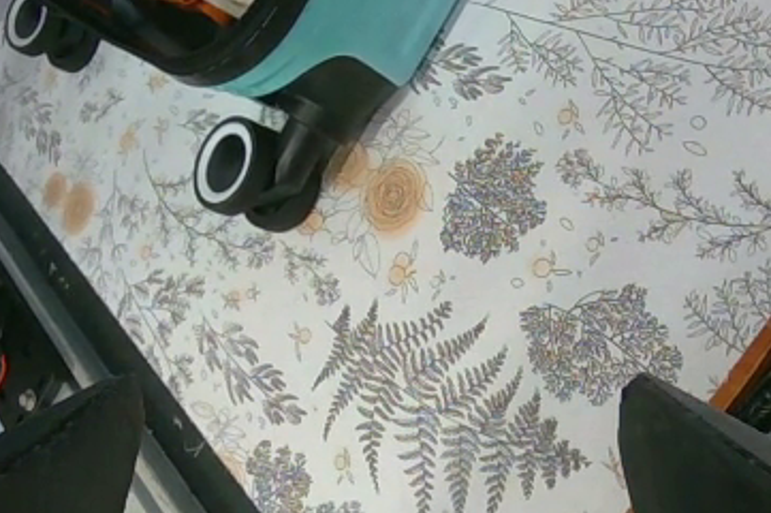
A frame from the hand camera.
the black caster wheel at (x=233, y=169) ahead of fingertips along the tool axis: 26 centimeters
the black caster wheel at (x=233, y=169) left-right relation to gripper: left
